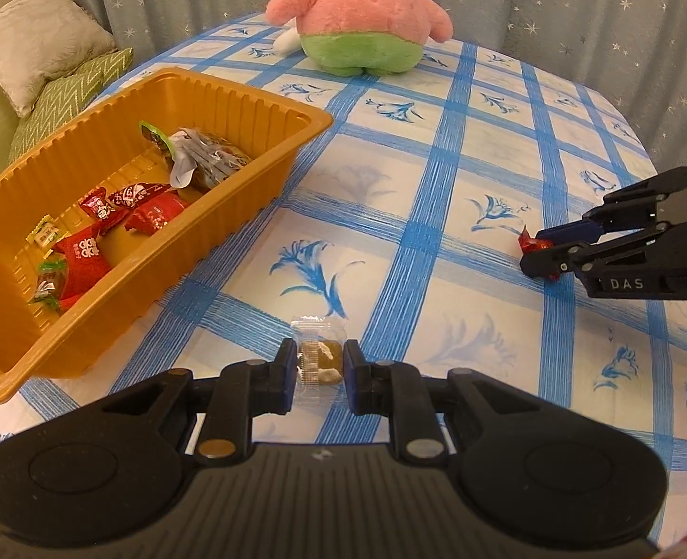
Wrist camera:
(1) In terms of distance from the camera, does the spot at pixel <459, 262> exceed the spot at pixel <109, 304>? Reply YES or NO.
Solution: YES
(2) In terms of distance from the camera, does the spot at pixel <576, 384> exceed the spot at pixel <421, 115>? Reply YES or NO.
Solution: NO
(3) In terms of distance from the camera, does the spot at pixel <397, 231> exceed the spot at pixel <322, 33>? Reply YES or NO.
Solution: NO
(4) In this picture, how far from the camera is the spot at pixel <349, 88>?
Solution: about 38.0 centimeters
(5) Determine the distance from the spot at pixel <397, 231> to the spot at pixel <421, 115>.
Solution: about 17.8 centimeters
